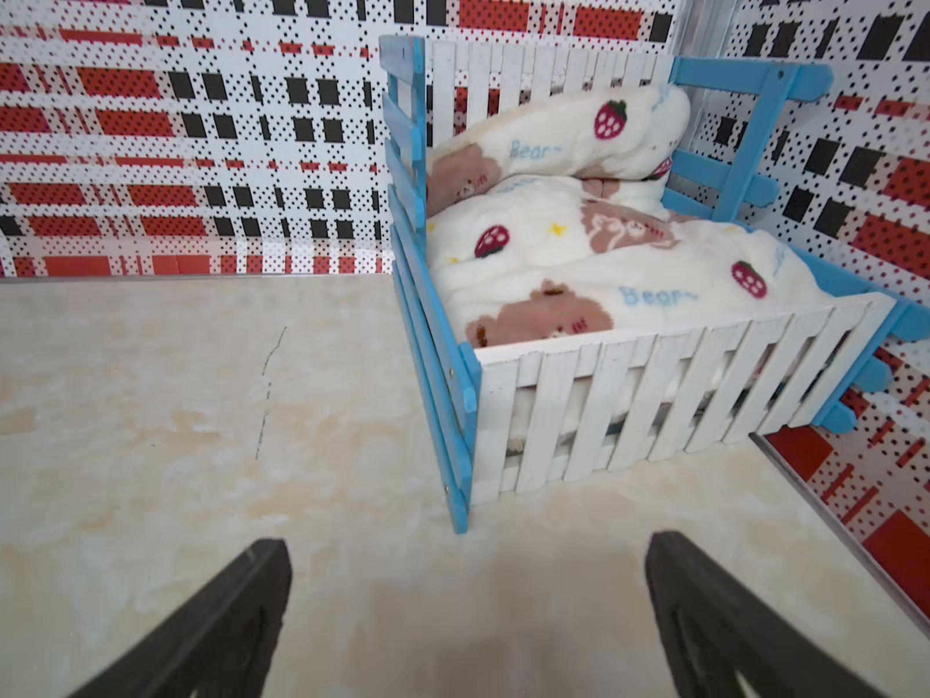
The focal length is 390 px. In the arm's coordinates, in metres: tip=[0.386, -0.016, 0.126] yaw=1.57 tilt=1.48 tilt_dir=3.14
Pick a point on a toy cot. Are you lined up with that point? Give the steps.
Toy cot: at (656, 392)
Where the gripper would land, going straight down: below the image
Error right in the image ~ 0.110 m
Error up in the image ~ 0.121 m
Image right, in the arm's axes = (cos(yaw), sin(yaw)) = (cos(1.57), sin(1.57)) = (0.001, 1.000)
Image up, in the arm's axes = (-sin(yaw), cos(yaw)) = (-1.000, 0.001)
Move = error right * image right + error up * image up = 0.110 * (0.001, 1.000) + 0.121 * (-1.000, 0.001) = (-0.121, 0.110) m
New position = tip + move = (0.386, -0.016) + (-0.121, 0.110) = (0.265, 0.094) m
Distance to move = sqrt((-0.121)**2 + 0.110**2) = 0.164 m
Lined up (within 0.02 m)? 0.164 >= 0.02, so no
